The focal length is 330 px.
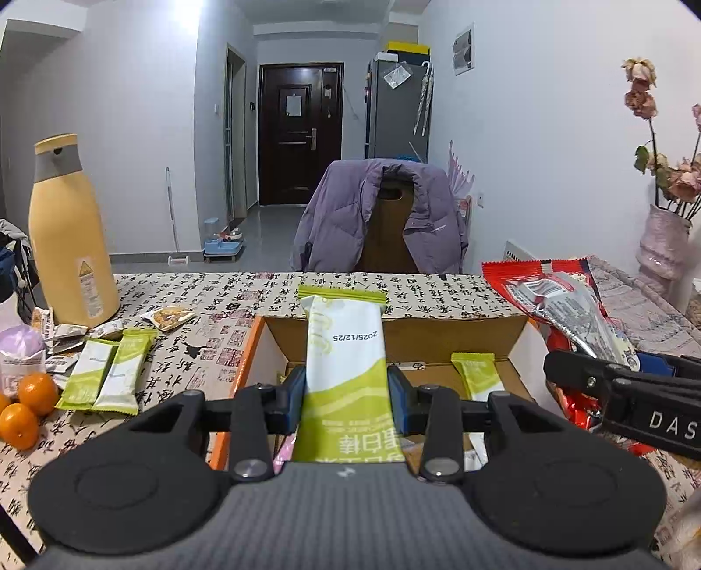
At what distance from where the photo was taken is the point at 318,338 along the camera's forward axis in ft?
0.560

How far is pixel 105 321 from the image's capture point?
42.9 centimetres

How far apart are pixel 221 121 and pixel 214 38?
89.7cm

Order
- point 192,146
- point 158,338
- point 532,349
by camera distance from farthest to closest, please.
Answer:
point 192,146
point 158,338
point 532,349

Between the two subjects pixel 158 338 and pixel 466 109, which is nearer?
pixel 158 338

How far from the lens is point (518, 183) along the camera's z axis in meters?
1.352

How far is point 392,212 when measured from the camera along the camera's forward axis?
1152 millimetres

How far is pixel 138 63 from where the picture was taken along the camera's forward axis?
1.786 metres

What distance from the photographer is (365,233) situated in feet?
3.775

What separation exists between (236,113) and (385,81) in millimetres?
1865

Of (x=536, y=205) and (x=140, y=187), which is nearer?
(x=536, y=205)

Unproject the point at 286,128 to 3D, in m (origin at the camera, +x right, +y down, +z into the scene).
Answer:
(-0.861, -2.290, 4.131)

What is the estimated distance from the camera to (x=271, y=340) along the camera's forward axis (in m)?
0.352

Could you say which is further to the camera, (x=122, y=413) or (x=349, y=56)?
(x=349, y=56)

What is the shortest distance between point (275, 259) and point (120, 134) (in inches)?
71.48

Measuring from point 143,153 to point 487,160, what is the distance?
258.4 centimetres

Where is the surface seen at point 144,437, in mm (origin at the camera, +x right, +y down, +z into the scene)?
(-48, 34, 61)

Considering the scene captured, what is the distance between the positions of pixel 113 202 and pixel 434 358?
303.5 centimetres

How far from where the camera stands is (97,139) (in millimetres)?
2015

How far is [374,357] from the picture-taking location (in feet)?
0.517

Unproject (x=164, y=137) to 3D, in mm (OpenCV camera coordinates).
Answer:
(-1480, -1247, 2131)

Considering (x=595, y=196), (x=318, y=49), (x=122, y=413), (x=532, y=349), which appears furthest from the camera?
(x=318, y=49)

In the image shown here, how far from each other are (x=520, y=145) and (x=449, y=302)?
4.026ft
